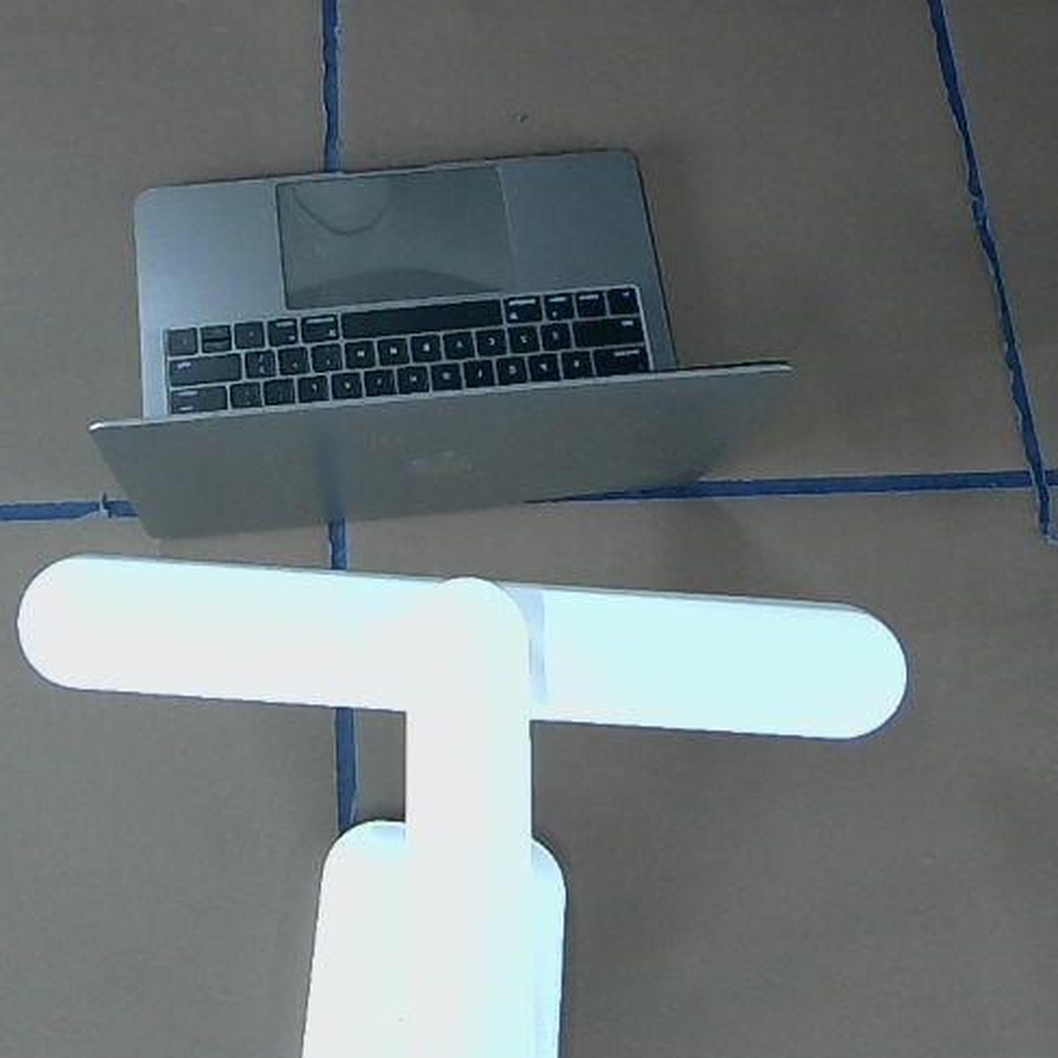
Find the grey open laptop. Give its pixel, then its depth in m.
(261, 376), 0.852 m
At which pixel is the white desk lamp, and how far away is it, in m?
(436, 955), 0.422 m
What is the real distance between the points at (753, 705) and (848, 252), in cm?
50.5
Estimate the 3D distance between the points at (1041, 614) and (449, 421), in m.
0.390
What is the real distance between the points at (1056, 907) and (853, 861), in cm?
10.3
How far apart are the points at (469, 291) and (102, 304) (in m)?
0.216
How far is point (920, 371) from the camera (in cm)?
88.2
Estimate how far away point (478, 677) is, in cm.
46.0
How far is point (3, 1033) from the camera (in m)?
0.721
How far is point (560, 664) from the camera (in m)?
0.466
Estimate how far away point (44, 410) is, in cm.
85.0
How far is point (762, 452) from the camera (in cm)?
85.9
